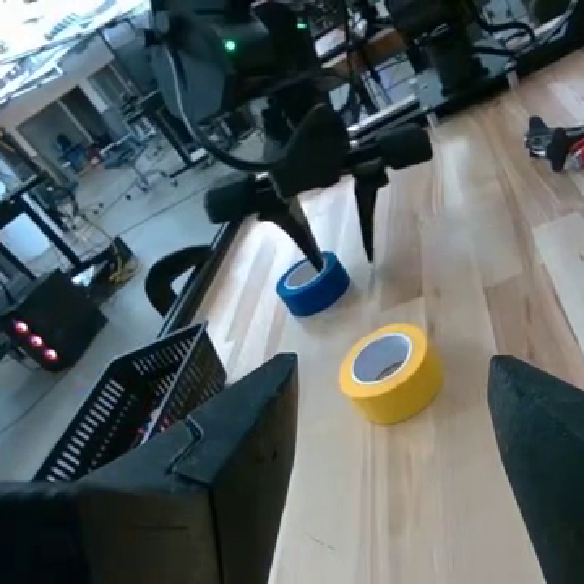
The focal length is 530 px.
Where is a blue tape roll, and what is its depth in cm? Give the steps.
Pixel: (310, 291)
Endpoints: (285, 303), (341, 266)
Span in the image = √((341 - 285)² + (303 - 266)²) = 67 px
Physical span ≈ 5.8 cm
Distance from the camera = focal length · physical span / span in the image = 530 · 5.8 / 67 = 45.9 cm
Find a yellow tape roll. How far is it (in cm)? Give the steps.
Pixel: (390, 380)
Endpoints: (350, 398), (431, 351)
Span in the image = √((431 - 350)² + (398 - 351)²) = 94 px
Physical span ≈ 5.5 cm
Distance from the camera = focal length · physical span / span in the image = 530 · 5.5 / 94 = 31.0 cm
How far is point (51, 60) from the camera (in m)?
4.27
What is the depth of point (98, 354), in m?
3.28
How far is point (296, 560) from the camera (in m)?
0.27
